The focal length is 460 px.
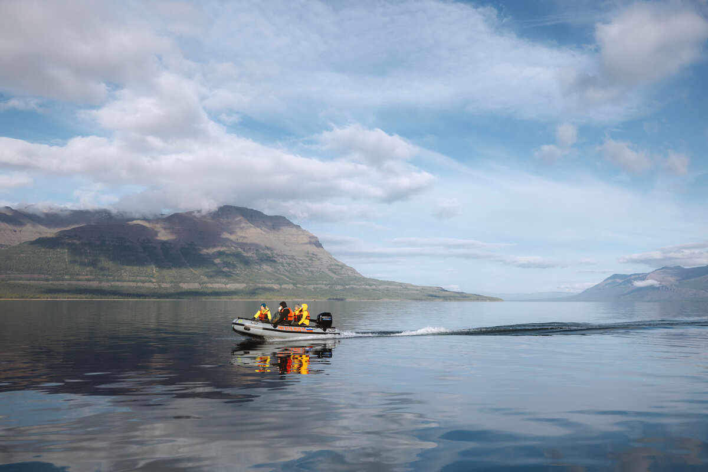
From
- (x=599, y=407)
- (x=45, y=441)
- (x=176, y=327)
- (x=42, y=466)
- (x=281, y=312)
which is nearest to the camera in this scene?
(x=42, y=466)

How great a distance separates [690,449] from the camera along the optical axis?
13.2 metres

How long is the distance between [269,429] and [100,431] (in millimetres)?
5517

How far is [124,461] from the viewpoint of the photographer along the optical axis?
40.2 ft

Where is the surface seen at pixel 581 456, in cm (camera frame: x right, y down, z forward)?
(634, 615, 1279)

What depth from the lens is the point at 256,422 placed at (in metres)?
16.3

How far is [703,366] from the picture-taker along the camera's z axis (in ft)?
98.9

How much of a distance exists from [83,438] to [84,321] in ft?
240

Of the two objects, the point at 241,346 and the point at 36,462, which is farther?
the point at 241,346

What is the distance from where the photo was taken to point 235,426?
15773 mm

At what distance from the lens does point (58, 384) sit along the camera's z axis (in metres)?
23.2

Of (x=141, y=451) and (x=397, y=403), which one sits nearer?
(x=141, y=451)

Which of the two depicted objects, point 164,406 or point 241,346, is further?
point 241,346

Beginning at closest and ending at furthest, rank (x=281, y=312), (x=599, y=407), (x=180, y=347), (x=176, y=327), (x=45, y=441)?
(x=45, y=441), (x=599, y=407), (x=180, y=347), (x=281, y=312), (x=176, y=327)

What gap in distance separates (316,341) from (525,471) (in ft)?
130

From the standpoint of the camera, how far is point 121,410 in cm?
1809

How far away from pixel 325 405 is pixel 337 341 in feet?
104

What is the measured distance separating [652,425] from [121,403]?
20.5 m

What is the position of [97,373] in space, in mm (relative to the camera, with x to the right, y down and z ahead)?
(-15165, 8115, 27125)

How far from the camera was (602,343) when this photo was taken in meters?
47.0

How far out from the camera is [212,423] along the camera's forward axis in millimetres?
16078

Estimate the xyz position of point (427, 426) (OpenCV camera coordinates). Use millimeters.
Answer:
(2548, 6601, 15906)

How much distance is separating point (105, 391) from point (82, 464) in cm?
1099
